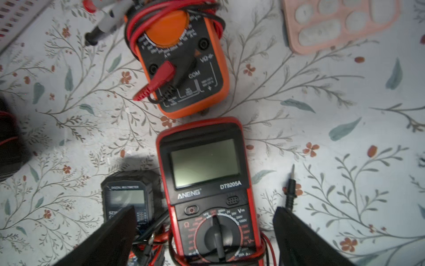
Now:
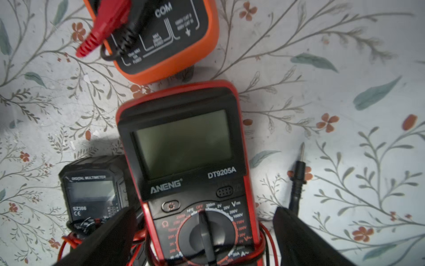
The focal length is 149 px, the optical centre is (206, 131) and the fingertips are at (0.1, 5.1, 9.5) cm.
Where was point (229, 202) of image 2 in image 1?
[236, 209]
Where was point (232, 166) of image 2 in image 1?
[238, 180]
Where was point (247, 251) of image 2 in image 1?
[250, 252]
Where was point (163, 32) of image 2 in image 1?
[193, 87]
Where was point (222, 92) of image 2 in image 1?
[231, 126]
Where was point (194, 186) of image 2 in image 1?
[209, 195]
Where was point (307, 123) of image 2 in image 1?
[295, 149]
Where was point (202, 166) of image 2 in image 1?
[216, 179]
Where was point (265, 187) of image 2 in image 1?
[264, 200]
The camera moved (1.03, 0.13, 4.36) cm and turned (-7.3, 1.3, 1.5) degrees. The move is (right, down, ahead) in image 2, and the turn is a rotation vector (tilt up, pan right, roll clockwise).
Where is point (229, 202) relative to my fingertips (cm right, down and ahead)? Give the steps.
Match in image 1: (236, 209)
Lens distortion: small, but non-square pixels can throw off triangulation
Depth by eye ≈ 11.7 cm
Right of the camera ≈ 1.8 cm
Down from the camera ≈ 5.2 cm
From the fingertips = (right, down, depth) - fingertips = (1.8, 5.2, 11.7) - (0.1, 5.1, 9.5) = (1.7, 0.1, 2.2) cm
Is that point where the fingertips would close? no
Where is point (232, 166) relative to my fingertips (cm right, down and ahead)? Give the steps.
Match in image 1: (238, 180)
Lens distortion: small
Corrected for the turn = (238, 180) rotated by (7.3, -1.3, -1.5) degrees = (234, 159)
Parallax in y = 159 - 166 = -7 px, too small to triangulate
Depth by eye ≈ 11.2 cm
Right of the camera = (x - centre x) × depth / focal length = (232 - 206) × 11.2 / 149 = 2.0 cm
Down from the camera = (y - centre y) × depth / focal length = (166 - 131) × 11.2 / 149 = 2.6 cm
From the fingertips = (right, down, depth) - fingertips = (2.0, 2.6, 11.2) - (0.1, 5.1, 9.5) = (1.9, -2.5, 1.7) cm
Is that point where the fingertips would close? no
